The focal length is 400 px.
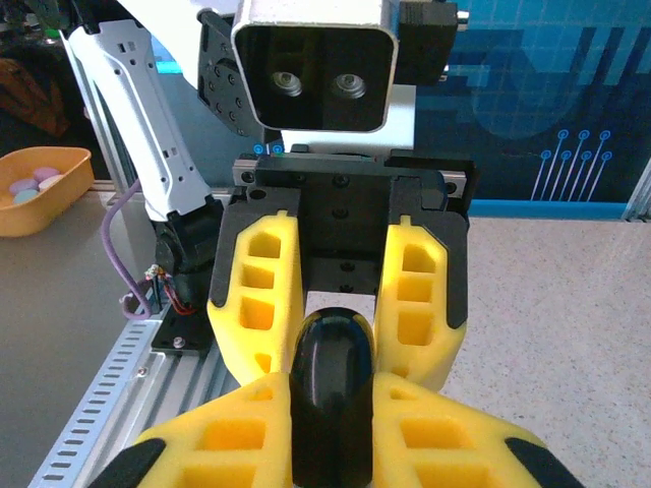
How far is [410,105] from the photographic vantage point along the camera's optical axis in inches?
5.79

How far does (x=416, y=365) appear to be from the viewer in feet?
0.37

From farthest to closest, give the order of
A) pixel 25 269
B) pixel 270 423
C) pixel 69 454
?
pixel 25 269, pixel 69 454, pixel 270 423

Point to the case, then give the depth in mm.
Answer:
(331,346), 86 mm

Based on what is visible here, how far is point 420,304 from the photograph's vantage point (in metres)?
0.12

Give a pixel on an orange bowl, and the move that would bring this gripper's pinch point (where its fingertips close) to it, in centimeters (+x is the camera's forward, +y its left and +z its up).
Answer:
[36,183], offset (69.2, 58.1, 16.4)

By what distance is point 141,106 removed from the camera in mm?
395

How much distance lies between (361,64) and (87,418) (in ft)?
1.51

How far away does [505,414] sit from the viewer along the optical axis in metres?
0.41

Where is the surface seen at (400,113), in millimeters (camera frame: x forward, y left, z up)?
(150, -28, 51)

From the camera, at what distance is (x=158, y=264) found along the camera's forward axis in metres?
0.49

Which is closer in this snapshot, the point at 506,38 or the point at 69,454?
the point at 69,454

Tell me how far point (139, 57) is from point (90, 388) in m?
0.36

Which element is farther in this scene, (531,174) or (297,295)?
(531,174)

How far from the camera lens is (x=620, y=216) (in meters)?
0.78

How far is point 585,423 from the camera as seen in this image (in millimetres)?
405

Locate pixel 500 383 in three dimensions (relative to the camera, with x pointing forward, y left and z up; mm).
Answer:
(444, -195, -152)

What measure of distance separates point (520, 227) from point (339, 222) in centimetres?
63.6

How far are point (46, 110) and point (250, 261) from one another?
2.39 m
